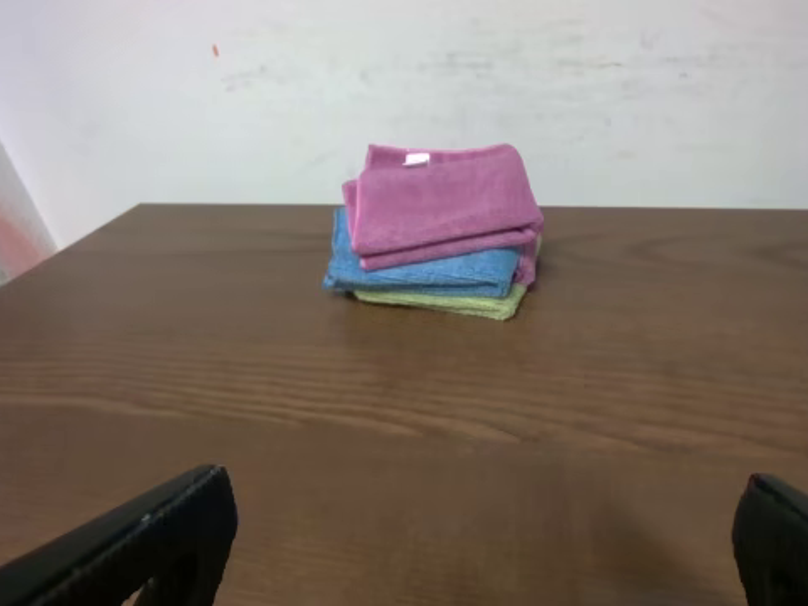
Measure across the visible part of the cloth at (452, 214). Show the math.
Real span ≈ 14.5 cm
Opposite edges: (349, 214), (541, 214)
Span in the image = 541 − 349 = 192 px
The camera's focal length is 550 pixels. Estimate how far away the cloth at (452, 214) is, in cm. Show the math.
Distance from the camera = focal length × real span / span in the image = 550 × 14.5 / 192 = 41.5 cm
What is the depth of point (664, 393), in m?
0.352
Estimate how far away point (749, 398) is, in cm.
34.3
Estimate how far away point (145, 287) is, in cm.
51.9
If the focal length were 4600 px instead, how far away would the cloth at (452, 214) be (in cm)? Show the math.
Distance from the camera = focal length × real span / span in the image = 4600 × 14.5 / 192 = 347.4 cm
